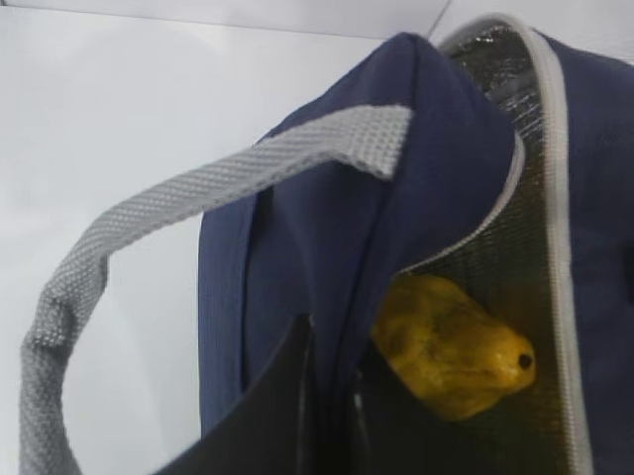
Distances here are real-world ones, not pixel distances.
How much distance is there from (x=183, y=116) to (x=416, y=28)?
0.923 feet

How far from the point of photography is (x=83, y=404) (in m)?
0.32

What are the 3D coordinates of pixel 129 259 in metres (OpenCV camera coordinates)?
(-0.141, 0.029, 0.368)

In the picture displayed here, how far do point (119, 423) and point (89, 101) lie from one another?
264mm

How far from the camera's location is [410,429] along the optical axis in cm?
7.1

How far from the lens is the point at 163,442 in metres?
0.32

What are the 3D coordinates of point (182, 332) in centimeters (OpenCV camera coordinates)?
(-9.8, 8.1, 35.5)

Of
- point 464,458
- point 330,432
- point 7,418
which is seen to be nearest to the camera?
point 464,458

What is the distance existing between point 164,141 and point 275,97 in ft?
0.37

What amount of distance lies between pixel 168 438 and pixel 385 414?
0.968 feet

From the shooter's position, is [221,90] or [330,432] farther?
[221,90]

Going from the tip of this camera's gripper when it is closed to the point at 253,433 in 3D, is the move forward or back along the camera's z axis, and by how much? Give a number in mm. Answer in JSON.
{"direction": "back", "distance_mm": 50}

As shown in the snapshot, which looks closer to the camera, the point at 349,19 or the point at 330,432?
the point at 330,432

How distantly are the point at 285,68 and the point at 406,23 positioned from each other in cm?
15.1

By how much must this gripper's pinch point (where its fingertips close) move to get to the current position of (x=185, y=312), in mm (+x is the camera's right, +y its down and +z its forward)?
(-100, 32, 243)

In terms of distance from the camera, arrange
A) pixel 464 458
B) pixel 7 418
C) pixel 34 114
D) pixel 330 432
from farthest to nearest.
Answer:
pixel 34 114
pixel 7 418
pixel 330 432
pixel 464 458

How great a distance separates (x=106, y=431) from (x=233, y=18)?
382 mm

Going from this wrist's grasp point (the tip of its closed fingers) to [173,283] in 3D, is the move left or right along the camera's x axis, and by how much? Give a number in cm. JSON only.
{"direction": "left", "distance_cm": 11.1}

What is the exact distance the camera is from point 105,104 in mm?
425

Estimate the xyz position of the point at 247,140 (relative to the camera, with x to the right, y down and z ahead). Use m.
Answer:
(-0.063, -0.074, 0.440)

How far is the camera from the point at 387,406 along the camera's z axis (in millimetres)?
78

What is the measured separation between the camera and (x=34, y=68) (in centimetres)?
42.3

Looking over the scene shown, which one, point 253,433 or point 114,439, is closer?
point 253,433

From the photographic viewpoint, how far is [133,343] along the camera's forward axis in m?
0.34

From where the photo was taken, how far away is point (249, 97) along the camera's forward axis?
46.1 centimetres

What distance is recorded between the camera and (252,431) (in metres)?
0.07

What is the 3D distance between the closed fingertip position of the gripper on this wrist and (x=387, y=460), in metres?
0.06
